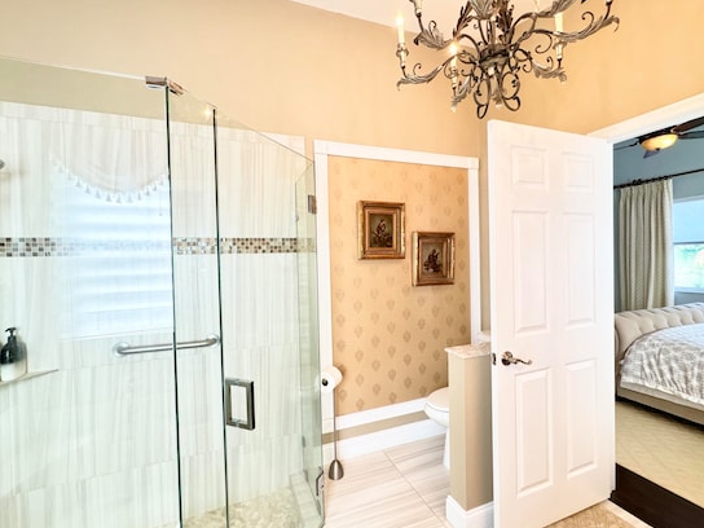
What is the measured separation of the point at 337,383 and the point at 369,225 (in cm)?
111

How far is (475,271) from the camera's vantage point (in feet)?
9.18

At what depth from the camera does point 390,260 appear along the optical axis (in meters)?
2.56

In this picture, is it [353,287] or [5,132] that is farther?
[353,287]

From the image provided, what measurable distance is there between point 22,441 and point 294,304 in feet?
4.57

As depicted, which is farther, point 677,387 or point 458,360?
point 677,387

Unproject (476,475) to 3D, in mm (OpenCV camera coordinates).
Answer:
(653, 1102, 1749)

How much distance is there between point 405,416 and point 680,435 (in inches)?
82.7

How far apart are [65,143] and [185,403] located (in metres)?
1.41

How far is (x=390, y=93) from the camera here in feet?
8.37

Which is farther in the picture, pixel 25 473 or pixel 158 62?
pixel 158 62

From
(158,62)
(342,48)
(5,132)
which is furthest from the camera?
(342,48)

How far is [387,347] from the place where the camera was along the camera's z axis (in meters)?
2.54

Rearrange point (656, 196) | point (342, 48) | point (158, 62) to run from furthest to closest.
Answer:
point (656, 196) → point (342, 48) → point (158, 62)

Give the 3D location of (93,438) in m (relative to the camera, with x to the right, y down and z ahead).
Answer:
(-1.27, 0.87, 1.74)

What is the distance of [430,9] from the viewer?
2324mm

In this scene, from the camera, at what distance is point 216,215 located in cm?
187

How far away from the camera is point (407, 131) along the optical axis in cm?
261

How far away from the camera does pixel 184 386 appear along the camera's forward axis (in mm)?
1814

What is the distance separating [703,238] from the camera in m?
4.54

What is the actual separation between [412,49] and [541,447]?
9.08 ft

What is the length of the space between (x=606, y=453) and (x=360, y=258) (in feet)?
6.14

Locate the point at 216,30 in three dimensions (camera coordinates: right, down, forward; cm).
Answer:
(-82, -143, 216)
